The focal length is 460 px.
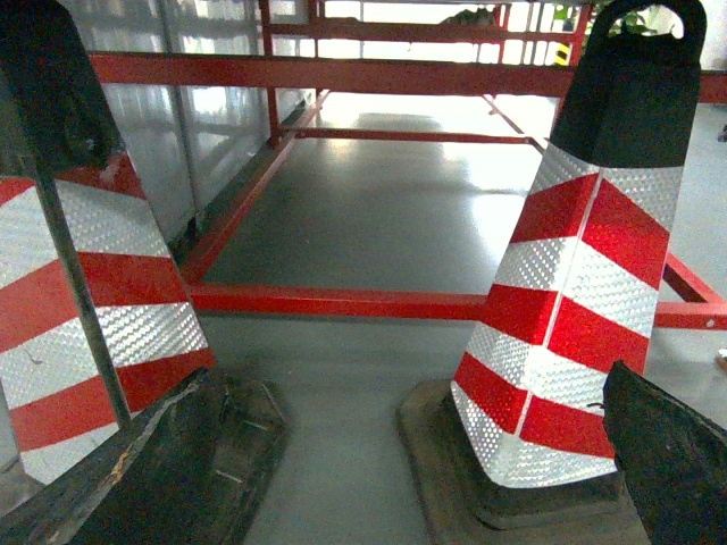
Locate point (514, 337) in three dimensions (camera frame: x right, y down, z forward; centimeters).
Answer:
(16.9, 6.6, 55.3)

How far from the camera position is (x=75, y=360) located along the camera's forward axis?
457mm

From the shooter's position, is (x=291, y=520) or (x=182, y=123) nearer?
(x=291, y=520)

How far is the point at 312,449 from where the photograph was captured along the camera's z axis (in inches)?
29.45

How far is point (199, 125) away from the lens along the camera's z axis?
127.0 cm

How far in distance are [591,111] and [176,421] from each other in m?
0.472

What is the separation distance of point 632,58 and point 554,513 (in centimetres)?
55.0

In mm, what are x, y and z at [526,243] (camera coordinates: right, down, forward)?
(179, -47, 539)

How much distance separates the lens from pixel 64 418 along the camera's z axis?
495 mm

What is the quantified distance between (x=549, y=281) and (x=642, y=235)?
0.100 meters

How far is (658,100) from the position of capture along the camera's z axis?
41.5 centimetres

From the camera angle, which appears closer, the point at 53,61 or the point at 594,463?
the point at 53,61

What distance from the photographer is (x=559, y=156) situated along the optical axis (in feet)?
1.590

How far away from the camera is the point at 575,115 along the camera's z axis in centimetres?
46.2

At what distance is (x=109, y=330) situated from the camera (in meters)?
0.458

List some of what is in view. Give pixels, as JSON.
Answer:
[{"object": "grey floor", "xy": [353, 376]}]

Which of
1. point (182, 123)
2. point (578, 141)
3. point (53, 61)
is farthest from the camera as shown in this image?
point (182, 123)

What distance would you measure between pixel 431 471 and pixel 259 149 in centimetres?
165.6
